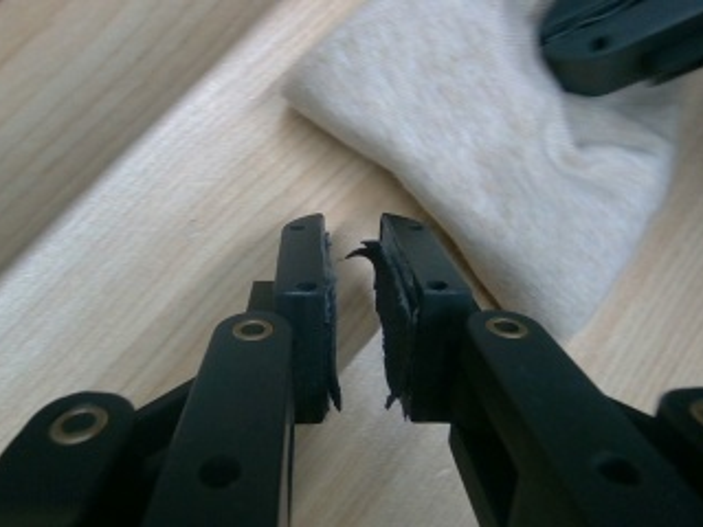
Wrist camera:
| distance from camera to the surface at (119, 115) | 10.5 cm |
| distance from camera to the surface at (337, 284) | 10.9 cm |
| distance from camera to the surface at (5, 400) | 9.1 cm |
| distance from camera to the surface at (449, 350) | 7.5 cm |
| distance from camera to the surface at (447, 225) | 10.6 cm |
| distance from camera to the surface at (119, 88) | 10.5 cm |
